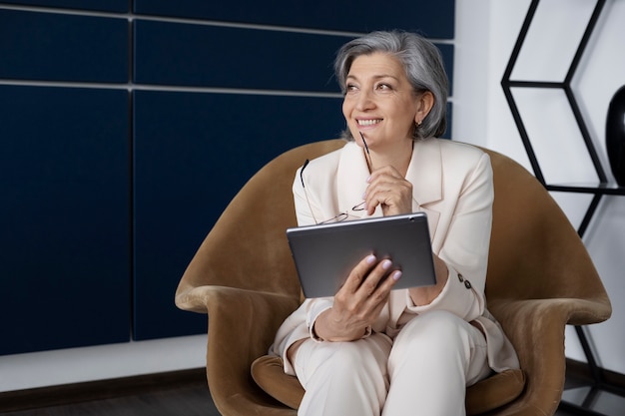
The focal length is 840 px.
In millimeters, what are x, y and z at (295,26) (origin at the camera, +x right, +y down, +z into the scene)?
(-73, -757, 3502)

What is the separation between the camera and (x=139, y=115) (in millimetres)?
3213

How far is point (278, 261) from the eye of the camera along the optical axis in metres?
2.44

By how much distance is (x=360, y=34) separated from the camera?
12.0 feet

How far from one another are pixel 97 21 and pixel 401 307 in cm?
177

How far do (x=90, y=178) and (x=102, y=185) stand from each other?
0.17 ft

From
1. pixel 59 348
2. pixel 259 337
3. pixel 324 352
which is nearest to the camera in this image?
pixel 324 352

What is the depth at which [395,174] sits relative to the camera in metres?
1.97

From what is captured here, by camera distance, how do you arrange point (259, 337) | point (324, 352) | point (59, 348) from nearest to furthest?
point (324, 352)
point (259, 337)
point (59, 348)

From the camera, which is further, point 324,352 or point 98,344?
point 98,344

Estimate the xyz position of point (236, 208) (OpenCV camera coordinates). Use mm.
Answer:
(-221, 3, 2432)

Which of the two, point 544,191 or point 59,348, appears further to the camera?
point 59,348

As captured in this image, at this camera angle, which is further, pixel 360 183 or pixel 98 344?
pixel 98 344

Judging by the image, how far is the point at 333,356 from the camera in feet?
5.88

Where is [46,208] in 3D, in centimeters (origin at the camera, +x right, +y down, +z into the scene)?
(-98, 0, 309)

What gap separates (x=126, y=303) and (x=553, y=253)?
5.48ft

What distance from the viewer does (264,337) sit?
2191 mm

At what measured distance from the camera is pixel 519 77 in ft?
12.3

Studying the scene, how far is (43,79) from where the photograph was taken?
10.0ft

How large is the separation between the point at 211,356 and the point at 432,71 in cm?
89

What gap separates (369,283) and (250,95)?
1.86 meters

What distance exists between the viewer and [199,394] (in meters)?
3.29

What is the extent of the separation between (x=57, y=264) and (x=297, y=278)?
3.69 feet
